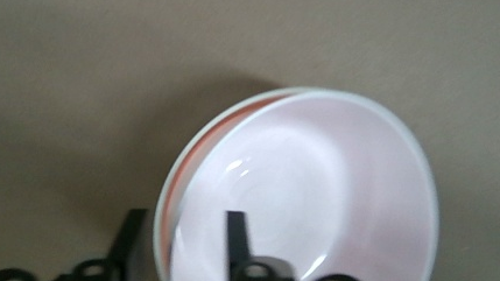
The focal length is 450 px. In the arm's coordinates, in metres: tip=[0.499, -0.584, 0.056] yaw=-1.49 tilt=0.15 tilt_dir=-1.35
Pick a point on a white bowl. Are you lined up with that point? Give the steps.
White bowl: pixel (325, 171)
Going straight down, the gripper lands at: (183, 241)
Offset right in the image ≈ 0.070 m
Offset up in the image ≈ 0.016 m
Image right, in the arm's axes = (cos(yaw), sin(yaw)) = (cos(-1.49), sin(-1.49)) = (0.081, -0.997)
Image up, in the arm's axes = (-sin(yaw), cos(yaw)) = (0.997, 0.081)
Move = offset right · image right + offset up · image up = 0.070 · (0.081, -0.997) + 0.016 · (0.997, 0.081) = (0.022, -0.068) m
Target = tip + move = (0.499, -0.584) + (0.022, -0.068) = (0.521, -0.652) m
Distance to move = √(0.022² + (-0.068)²) = 0.071 m
Lined up (within 0.02 m)? 0.071 ≥ 0.02, so no
